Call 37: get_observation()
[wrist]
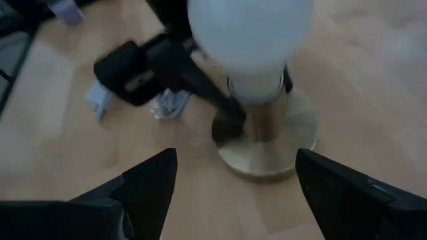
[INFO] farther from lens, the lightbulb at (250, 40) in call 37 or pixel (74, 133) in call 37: Pixel (74, 133) in call 37
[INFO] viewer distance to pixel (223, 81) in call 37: 255 mm
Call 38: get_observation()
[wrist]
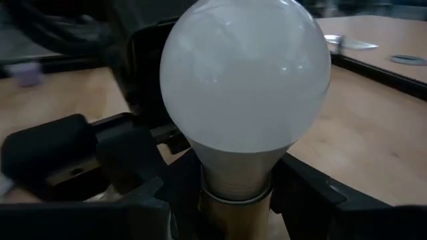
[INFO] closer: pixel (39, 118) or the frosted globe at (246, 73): The frosted globe at (246, 73)
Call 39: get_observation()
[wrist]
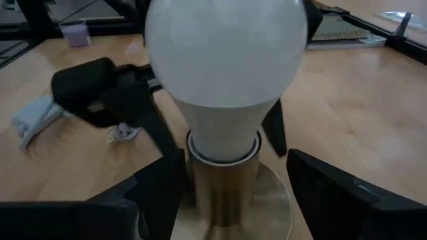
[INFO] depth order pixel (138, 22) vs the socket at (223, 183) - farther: Pixel (138, 22)
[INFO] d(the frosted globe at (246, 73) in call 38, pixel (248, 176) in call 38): 40 mm
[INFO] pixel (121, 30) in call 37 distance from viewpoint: 382 mm
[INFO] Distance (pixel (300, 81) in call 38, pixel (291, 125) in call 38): 13 mm
